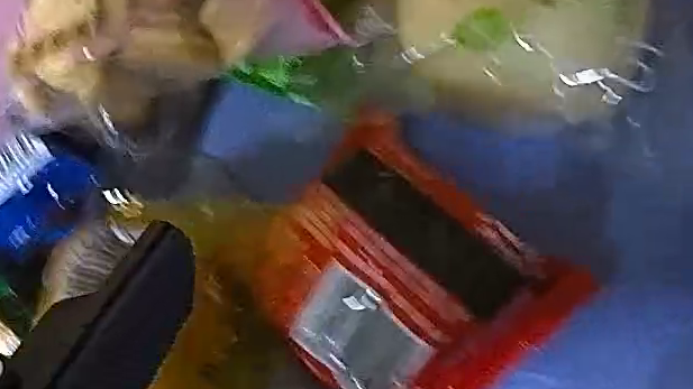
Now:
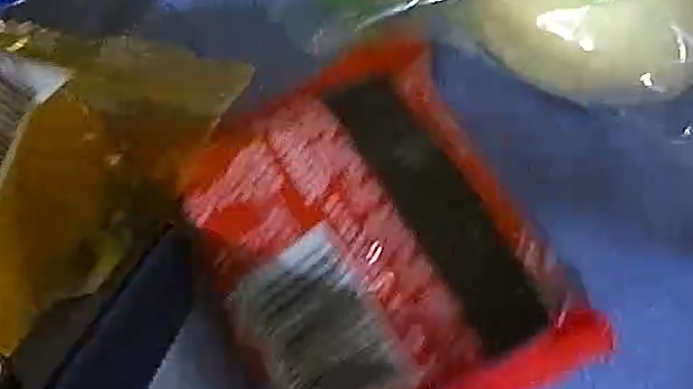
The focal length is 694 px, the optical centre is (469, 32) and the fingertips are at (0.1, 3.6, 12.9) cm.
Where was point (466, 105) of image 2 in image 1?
[436, 153]
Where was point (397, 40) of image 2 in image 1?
[369, 122]
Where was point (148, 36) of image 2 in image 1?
[201, 179]
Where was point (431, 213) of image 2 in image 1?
[408, 231]
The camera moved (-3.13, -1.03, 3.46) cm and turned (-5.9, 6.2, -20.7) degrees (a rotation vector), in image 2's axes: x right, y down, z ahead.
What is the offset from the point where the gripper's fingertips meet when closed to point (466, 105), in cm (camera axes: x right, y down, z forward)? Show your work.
Match in image 1: (436, 153)
Lens distortion: small
With the camera's turn undone = (436, 153) rotated by (5.9, -6.2, 20.7) degrees = (334, 50)
Parallax in x = 334 - 466 = -132 px
Pixels from centre = 334 - 469 = -135 px
Depth = (focal length · move right - pixels from centre · move ahead) / parallax = (694 · (-3.13) - (-135) · 3.46) / (-132) = (-2172.22 - (-467.1)) / (-132) = -1705.12 / (-132) = 12.9 cm
Right of the camera = (x - centre x) · depth / focal length = (466 - 469) · 12.9 / 694 = -0.1 cm
Down from the camera = (y - centre y) · depth / focal length = (105 - 32) · 12.9 / 694 = 1.4 cm
From the fingertips = (right, down, depth) - fingertips = (-0.1, 1.4, 12.9) - (0.1, 3.6, 12.9) = (-0.2, -2.2, 0.0) cm
Between the fingers? no
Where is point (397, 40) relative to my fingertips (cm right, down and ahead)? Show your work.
Match in image 1: (369, 122)
Lens distortion: small
With the camera's turn undone = (369, 122) rotated by (5.9, -6.2, 20.7) degrees = (280, -3)
Parallax in x = 280 - 397 = -117 px
Pixels from centre = 280 - 469 = -189 px
Depth = (focal length · move right - pixels from centre · move ahead) / parallax = (694 · (-3.13) - (-189) · 3.46) / (-117) = (-2172.22 - (-653.94)) / (-117) = -1518.28 / (-117) = 13.0 cm
Right of the camera = (x - centre x) · depth / focal length = (397 - 469) · 13.0 / 694 = -1.3 cm
Down from the camera = (y - centre y) · depth / focal length = (40 - 32) · 13.0 / 694 = 0.1 cm
From the fingertips = (right, down, depth) - fingertips = (-1.3, 0.1, 13.0) - (0.1, 3.6, 12.9) = (-1.4, -3.5, 0.1) cm
Between the fingers? no
